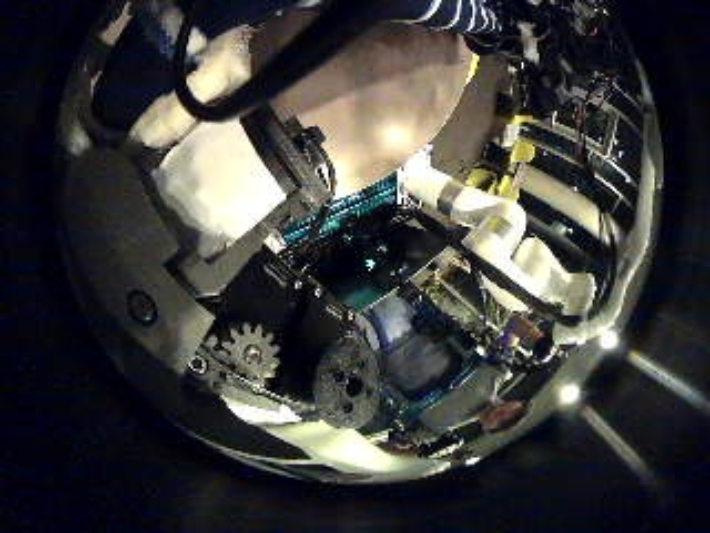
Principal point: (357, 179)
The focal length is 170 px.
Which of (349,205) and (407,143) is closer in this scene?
(407,143)

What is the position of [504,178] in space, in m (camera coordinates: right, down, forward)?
(2.745, -0.018, 2.484)

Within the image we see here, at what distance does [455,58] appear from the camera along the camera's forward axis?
31.2 cm

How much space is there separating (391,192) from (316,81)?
35.1cm

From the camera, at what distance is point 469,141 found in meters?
1.986

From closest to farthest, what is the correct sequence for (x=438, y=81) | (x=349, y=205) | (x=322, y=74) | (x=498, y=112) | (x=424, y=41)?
(x=322, y=74)
(x=424, y=41)
(x=438, y=81)
(x=349, y=205)
(x=498, y=112)

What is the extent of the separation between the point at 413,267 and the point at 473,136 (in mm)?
2389

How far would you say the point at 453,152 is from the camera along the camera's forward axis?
186.8 cm

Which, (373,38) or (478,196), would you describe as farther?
(478,196)

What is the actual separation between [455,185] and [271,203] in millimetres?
384

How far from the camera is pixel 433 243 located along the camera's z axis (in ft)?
1.291

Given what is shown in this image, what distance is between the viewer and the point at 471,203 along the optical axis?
0.320m

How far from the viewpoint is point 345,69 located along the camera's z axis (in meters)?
0.214

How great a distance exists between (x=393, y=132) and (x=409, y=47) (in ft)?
0.533

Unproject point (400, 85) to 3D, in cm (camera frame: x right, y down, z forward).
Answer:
(7.6, -16.8, 27.1)

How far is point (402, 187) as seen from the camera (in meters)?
0.466

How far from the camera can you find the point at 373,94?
9.96 inches

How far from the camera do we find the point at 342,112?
0.789 feet

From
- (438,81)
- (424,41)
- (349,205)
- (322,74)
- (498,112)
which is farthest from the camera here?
(498,112)

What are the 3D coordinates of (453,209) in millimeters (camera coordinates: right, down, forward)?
(217, 68, 344)

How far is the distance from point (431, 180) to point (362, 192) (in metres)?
0.177

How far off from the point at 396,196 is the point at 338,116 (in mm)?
317
